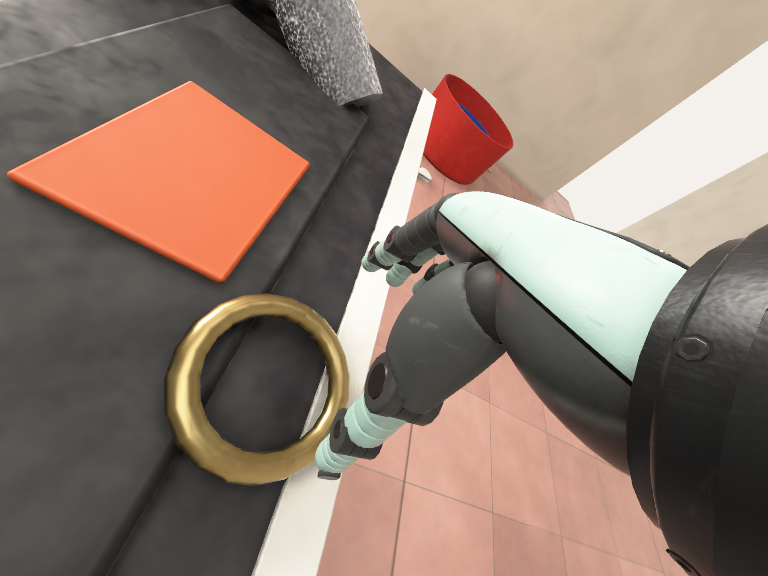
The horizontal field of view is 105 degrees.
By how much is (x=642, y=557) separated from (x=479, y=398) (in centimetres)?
129.3

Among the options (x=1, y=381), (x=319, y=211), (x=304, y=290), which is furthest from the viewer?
(x=319, y=211)

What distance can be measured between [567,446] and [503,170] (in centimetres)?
278.6

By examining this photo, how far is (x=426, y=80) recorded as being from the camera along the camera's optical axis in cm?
289.7

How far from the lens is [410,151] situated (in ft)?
1.739

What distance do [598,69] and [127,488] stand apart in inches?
146.87

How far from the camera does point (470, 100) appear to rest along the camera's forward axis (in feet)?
8.548

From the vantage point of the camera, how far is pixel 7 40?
238 millimetres

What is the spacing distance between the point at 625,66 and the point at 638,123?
1.830ft

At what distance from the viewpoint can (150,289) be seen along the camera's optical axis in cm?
19.8

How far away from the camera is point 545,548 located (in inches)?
50.01

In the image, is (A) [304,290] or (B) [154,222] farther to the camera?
(A) [304,290]

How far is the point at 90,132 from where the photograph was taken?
8.51 inches

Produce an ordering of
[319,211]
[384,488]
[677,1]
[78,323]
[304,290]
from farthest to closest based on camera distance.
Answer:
[677,1] > [384,488] > [319,211] > [304,290] > [78,323]

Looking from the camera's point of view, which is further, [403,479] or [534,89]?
[534,89]

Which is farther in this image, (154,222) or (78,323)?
(154,222)

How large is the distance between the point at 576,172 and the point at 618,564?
10.892ft

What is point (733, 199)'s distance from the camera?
10.993 ft

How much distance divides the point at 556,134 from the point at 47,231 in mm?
3772

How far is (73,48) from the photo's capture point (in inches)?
9.71

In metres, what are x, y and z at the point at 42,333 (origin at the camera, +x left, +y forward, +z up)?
(0.184, 0.160, -0.025)

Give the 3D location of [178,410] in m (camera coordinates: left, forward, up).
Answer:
(0.112, 0.162, -0.067)

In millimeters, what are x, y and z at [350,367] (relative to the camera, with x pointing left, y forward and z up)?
(30, 268, -72)
